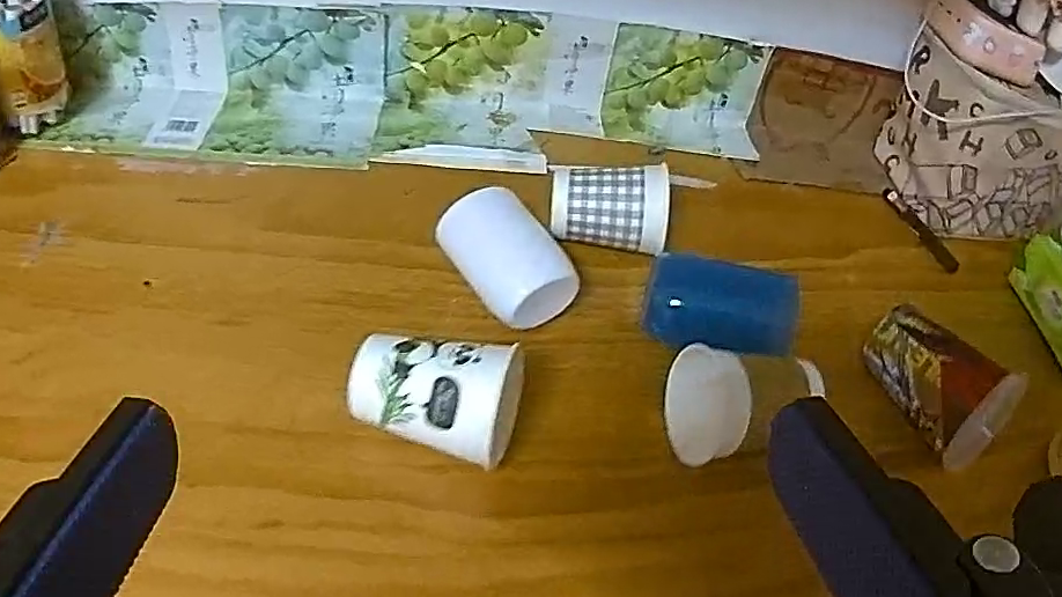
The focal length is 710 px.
Which way along the image's horizontal axis does the plain white cup located at (506, 253) need to go to meet the blue cup located at (698, 301)? Pick left or right.
(A) right
(B) left
(A) right
Quick one: the plain white cup located at (506, 253) wider than 3cm?
(A) Yes
(B) No
(A) Yes
